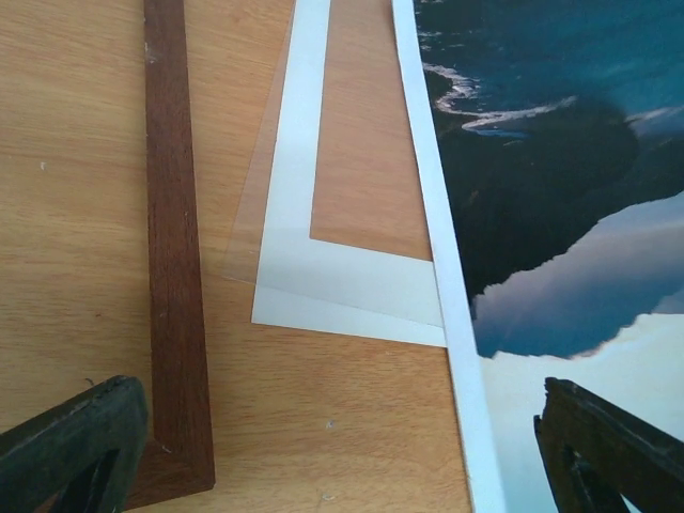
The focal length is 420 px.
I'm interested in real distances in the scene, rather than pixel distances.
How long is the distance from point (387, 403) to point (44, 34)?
260 mm

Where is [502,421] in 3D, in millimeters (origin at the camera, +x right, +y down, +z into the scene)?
(88, 90, 222)

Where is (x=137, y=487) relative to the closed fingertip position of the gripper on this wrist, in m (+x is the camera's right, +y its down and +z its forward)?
(-0.072, 0.050, 0.052)

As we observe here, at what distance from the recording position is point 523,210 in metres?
0.29

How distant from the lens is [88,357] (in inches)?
6.65

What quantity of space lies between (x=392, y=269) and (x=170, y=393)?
12.9cm

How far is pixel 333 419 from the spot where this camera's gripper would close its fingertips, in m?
0.11

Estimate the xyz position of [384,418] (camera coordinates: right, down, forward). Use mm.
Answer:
(22, 80, 201)

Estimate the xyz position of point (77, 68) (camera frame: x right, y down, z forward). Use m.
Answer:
(-0.136, -0.096, 0.217)

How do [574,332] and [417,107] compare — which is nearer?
[574,332]

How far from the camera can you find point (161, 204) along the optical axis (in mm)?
191

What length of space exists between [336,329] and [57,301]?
0.12 meters

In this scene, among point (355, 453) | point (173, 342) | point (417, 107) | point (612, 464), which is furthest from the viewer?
point (417, 107)

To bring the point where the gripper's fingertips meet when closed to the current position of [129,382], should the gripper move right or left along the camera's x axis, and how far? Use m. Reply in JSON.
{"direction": "left", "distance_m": 0.045}

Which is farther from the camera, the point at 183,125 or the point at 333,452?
the point at 183,125

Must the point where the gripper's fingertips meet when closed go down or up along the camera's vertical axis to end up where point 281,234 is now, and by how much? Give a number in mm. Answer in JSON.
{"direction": "up", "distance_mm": 44}

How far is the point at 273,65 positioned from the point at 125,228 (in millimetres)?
140

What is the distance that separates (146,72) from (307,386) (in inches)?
7.03

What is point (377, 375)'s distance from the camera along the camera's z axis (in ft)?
0.68

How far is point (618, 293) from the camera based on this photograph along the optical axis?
291mm

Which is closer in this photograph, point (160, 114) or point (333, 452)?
point (333, 452)

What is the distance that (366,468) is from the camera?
19.0 cm

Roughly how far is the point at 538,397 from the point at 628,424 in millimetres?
184

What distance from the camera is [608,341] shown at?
0.27 metres

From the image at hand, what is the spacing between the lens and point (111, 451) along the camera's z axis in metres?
0.08

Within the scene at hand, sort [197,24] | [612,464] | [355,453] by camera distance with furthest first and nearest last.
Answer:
1. [197,24]
2. [355,453]
3. [612,464]

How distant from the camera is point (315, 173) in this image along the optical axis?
0.24 meters
